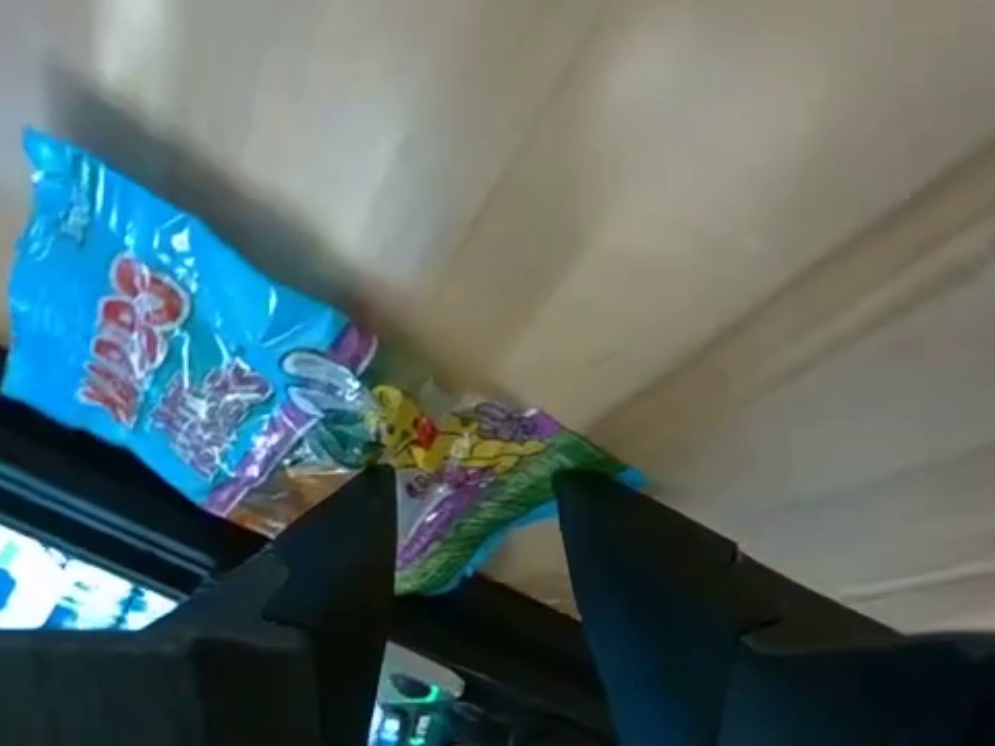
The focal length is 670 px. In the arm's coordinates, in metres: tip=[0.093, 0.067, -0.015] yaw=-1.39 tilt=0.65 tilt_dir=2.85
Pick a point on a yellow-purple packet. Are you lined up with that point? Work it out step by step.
Yellow-purple packet: pixel (477, 467)
Going straight down, the gripper lands at: (497, 486)
Offset right in the image ≈ -0.003 m
Offset up in the image ≈ 0.005 m
Image right, in the arm's axes = (cos(yaw), sin(yaw)) = (cos(-1.39), sin(-1.39)) = (0.180, -0.984)
Image up, in the arm's axes = (-sin(yaw), cos(yaw)) = (0.984, 0.180)
Move = offset right · image right + offset up · image up = -0.003 · (0.180, -0.984) + 0.005 · (0.984, 0.180) = (0.004, 0.004) m
Goal = tip + move = (0.093, 0.067) + (0.004, 0.004) = (0.097, 0.071) m
Length of the move = √(0.004² + 0.004²) = 0.006 m
Lined up (within 0.02 m)? 0.006 < 0.02, so yes
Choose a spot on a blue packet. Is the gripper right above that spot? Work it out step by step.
Blue packet: pixel (168, 355)
Going straight down, the gripper lands at: (497, 486)
Offset right in the image ≈ -0.051 m
Offset up in the image ≈ 0.020 m
Image right, in the arm's axes = (cos(yaw), sin(yaw)) = (cos(-1.39), sin(-1.39)) = (0.180, -0.984)
Image up, in the arm's axes = (-sin(yaw), cos(yaw)) = (0.984, 0.180)
Move = offset right · image right + offset up · image up = -0.051 · (0.180, -0.984) + 0.020 · (0.984, 0.180) = (0.011, 0.054) m
Goal = tip + move = (0.093, 0.067) + (0.011, 0.054) = (0.104, 0.121) m
Length of the move = √(0.011² + 0.054²) = 0.055 m
Lined up (within 0.02 m)? 0.055 ≥ 0.02, so no
